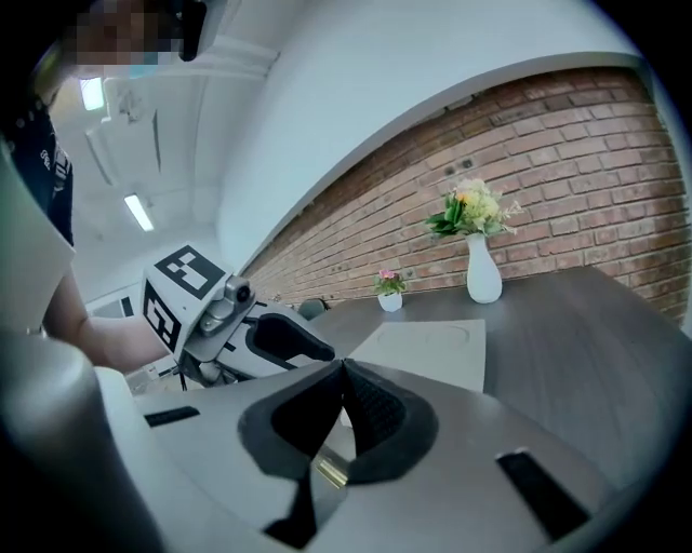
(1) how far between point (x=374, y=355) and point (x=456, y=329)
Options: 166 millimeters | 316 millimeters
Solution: 166 millimeters
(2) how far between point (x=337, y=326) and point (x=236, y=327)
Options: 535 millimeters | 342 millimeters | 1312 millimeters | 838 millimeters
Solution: 535 millimeters
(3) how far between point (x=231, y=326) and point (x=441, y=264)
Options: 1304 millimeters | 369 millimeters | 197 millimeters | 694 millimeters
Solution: 694 millimeters
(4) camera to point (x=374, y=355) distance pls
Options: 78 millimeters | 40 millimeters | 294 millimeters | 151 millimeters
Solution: 294 millimeters
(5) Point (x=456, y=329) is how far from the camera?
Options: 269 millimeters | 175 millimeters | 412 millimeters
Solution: 269 millimeters
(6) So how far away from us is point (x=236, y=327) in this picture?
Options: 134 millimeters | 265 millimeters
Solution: 134 millimeters
